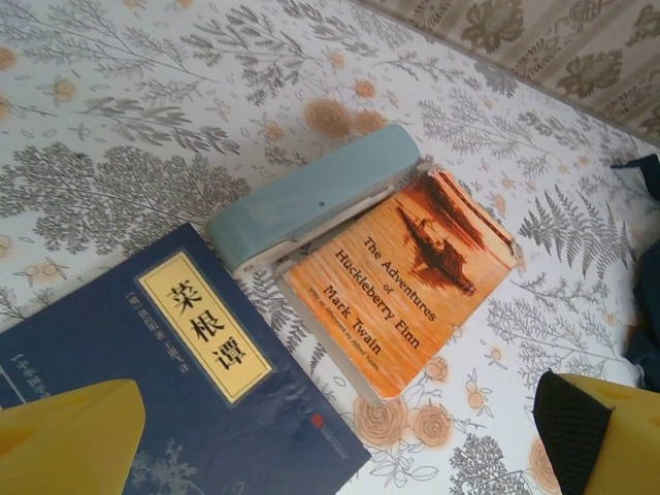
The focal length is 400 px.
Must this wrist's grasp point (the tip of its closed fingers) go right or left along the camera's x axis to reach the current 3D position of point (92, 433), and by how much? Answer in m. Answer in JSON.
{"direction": "left", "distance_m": 0.048}

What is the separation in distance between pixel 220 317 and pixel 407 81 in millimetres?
293

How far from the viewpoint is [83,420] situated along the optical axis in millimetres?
73

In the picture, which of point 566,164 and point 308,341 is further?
point 566,164

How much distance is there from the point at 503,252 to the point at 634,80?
0.339m

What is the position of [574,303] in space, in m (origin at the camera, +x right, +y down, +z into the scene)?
(0.224, 0.052, 0.370)

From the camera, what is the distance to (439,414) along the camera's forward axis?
0.940 feet

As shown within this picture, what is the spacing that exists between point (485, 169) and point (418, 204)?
4.54 inches

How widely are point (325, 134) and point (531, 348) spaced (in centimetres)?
24.9

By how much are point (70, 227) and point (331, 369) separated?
188 millimetres

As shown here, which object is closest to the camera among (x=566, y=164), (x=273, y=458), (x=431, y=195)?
(x=273, y=458)

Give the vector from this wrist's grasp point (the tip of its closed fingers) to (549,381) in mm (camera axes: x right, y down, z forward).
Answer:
(46, -5, -5)

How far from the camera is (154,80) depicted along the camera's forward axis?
299 mm

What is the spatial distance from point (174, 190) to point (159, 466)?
170 millimetres

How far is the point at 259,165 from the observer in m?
0.305

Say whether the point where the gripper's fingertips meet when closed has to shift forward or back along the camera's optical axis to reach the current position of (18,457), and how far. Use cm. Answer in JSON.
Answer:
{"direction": "back", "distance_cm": 3.4}

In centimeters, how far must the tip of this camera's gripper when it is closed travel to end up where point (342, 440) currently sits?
17.0

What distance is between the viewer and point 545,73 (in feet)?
1.594

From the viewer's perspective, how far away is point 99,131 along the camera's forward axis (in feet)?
0.891

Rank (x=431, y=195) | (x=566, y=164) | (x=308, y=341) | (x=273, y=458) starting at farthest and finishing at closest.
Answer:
(x=566, y=164) → (x=431, y=195) → (x=308, y=341) → (x=273, y=458)

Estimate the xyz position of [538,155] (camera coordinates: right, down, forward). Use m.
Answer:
(0.219, -0.099, 0.426)

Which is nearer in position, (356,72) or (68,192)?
(68,192)

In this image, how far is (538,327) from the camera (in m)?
0.345

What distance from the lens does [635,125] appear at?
0.532 m

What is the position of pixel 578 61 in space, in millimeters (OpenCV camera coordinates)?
(285, -218, 464)

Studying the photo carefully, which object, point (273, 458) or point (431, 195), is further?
point (431, 195)

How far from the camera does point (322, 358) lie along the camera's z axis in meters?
0.272
